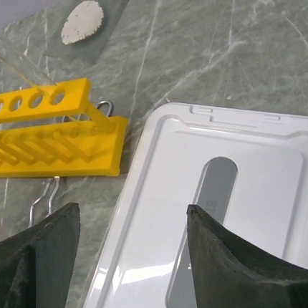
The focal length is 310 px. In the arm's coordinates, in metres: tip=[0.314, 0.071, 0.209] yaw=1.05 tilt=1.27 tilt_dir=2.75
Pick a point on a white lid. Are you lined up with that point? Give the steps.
White lid: pixel (264, 186)
Going straight down, the gripper lands at: (217, 253)
Gap right in the image ≈ 0.056 m
Gap up in the image ≈ 0.061 m
Image right, in the arm's axes = (cos(yaw), sin(yaw)) = (cos(1.05), sin(1.05)) = (0.498, 0.867)
Image up, in the arm's axes = (-sin(yaw), cos(yaw)) = (-0.867, 0.498)
Move = gap right × image right + gap up × image up = 0.056 × (0.498, 0.867) + 0.061 × (-0.867, 0.498) = (-0.025, 0.079) m
New position = tip + move = (0.314, 0.071) + (-0.025, 0.079) = (0.289, 0.150) m
Distance to move = √((-0.025)² + 0.079²) = 0.083 m
Lined up (within 0.02 m)? 0.083 ≥ 0.02, so no
